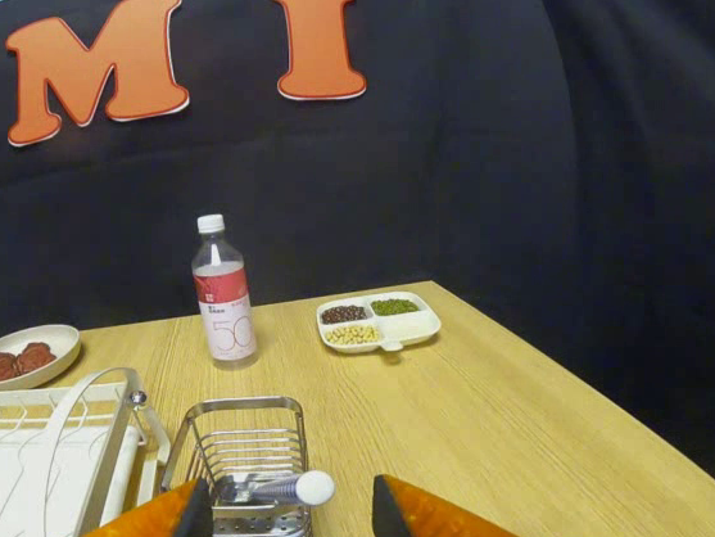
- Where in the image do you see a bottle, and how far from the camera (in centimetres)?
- (223, 292), 41.2 centimeters
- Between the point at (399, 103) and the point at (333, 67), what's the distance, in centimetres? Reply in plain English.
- The direct distance between the point at (399, 103) and the point at (333, 67) works out to 13.7 centimeters.
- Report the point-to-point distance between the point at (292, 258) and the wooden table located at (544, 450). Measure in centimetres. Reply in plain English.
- Taking depth into account, the point at (292, 258) and the wooden table located at (544, 450) are 54.8 centimeters apart.
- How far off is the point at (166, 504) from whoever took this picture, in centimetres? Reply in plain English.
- In camera coordinates, the point at (166, 504) has a depth of 10.3 centimeters.
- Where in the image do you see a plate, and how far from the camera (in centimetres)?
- (44, 342), 48.7 centimeters
